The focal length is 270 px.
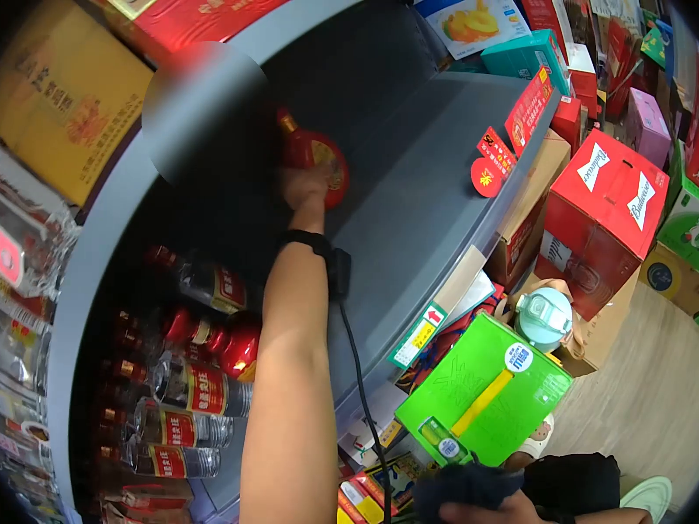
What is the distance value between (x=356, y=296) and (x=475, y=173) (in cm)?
26.1

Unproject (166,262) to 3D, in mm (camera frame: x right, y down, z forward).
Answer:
(-267, 0, 329)

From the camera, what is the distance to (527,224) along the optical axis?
1.427ft

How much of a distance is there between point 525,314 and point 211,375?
0.475 m

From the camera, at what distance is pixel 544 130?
1.244ft

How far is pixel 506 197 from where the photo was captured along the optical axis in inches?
14.39

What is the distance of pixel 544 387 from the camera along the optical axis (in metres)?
0.244

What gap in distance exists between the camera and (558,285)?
33.2 centimetres

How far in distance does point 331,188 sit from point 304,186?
0.401ft

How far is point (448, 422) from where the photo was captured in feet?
0.993

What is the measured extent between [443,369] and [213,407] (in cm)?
34.7

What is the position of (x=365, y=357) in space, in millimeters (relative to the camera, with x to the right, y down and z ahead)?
(21, 130, 354)

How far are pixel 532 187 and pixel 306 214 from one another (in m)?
0.428

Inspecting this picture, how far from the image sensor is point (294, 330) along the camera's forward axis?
0.240 meters

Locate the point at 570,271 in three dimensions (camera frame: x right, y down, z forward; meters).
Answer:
(0.394, 0.016, 0.363)

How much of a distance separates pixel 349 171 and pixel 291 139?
0.156 meters

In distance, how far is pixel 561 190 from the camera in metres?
0.280

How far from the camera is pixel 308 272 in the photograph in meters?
0.297
